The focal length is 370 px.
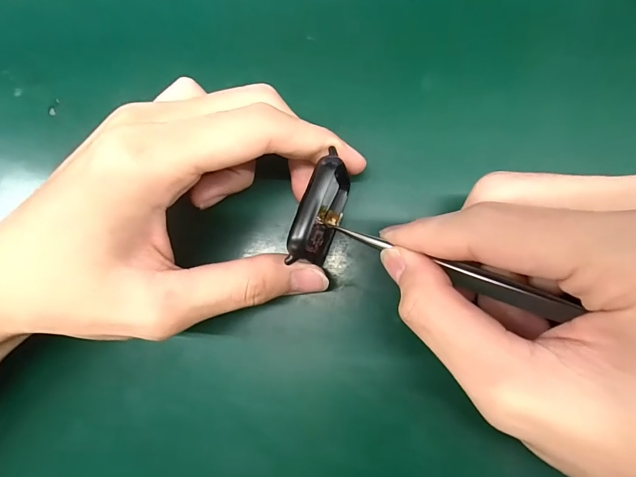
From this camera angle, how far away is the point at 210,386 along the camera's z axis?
0.585 feet

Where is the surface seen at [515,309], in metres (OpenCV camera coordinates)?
(0.074, 0.027, 0.140)

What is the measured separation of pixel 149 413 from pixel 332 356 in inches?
3.67

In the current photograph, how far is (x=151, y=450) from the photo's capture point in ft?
0.591

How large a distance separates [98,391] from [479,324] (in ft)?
0.584

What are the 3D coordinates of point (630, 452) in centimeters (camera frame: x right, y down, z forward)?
(8.0, 5.5, 9.6)

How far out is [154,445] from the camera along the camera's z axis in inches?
7.11

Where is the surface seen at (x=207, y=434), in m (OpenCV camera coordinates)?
(-0.052, 0.094, 0.178)

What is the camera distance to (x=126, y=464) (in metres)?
0.180

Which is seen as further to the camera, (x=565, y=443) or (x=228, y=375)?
(x=228, y=375)

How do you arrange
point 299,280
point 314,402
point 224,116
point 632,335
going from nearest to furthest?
point 632,335 < point 224,116 < point 299,280 < point 314,402

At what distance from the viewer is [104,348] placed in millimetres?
179

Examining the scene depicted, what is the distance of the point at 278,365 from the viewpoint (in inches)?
6.98

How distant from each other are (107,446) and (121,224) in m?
0.126

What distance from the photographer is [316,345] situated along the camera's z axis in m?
0.177

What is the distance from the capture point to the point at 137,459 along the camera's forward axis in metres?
0.180

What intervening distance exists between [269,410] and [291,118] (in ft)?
0.435

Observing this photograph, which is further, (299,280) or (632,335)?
(299,280)

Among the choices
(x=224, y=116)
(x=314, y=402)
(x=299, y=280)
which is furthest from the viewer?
(x=314, y=402)

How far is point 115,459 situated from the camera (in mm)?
182

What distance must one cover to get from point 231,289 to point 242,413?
0.073m

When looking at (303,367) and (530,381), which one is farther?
(303,367)
